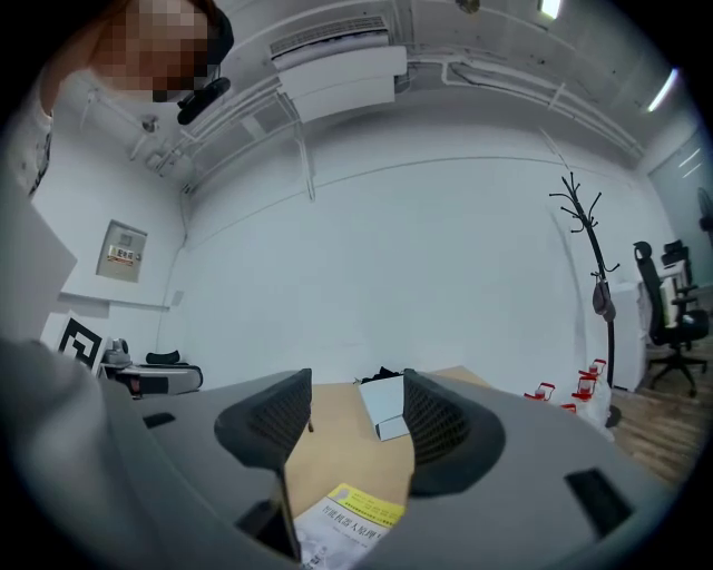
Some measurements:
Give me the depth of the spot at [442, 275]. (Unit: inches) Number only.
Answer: 34.0
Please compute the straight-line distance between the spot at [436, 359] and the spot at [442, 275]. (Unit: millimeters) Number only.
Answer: 454
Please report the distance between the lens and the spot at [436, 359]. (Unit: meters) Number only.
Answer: 0.807
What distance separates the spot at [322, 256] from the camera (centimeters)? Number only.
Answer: 102.7
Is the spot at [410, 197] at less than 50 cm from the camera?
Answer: No
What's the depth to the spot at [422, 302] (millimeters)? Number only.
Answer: 867
